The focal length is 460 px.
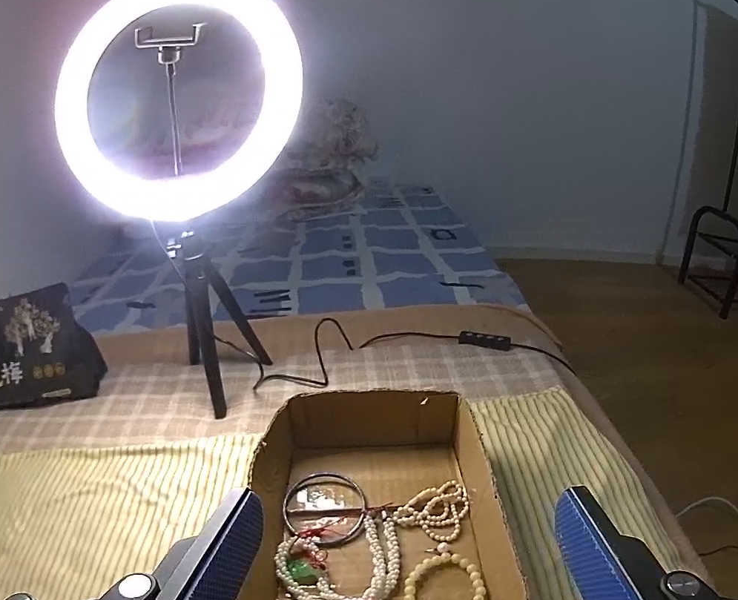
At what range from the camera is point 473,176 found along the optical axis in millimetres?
1715

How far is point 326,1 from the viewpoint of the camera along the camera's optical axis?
1407 mm

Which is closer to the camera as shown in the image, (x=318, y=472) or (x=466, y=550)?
(x=466, y=550)

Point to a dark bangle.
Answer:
(324, 509)

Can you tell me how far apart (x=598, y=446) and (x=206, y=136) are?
0.493 m

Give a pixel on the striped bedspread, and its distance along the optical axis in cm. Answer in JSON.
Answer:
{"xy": [70, 531], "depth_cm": 32.1}

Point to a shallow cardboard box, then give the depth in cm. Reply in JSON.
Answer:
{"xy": [389, 546], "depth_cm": 30.8}

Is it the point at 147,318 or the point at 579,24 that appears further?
the point at 579,24

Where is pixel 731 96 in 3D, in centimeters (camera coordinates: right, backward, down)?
(162.6, -147.4, -105.1)

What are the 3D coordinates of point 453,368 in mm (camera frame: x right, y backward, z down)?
(103, -544, 82)

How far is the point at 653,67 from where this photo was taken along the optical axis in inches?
58.15

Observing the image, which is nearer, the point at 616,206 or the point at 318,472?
the point at 318,472

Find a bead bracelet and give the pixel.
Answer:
(445, 592)

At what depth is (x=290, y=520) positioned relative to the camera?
0.340m

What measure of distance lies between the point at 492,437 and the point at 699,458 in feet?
2.429

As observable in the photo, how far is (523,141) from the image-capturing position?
1655 millimetres

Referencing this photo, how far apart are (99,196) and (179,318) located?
333 millimetres

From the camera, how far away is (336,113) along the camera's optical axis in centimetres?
113.1

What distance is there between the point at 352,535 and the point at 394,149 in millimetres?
1541

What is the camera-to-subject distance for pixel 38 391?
1.599 feet

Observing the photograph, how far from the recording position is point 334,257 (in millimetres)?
961
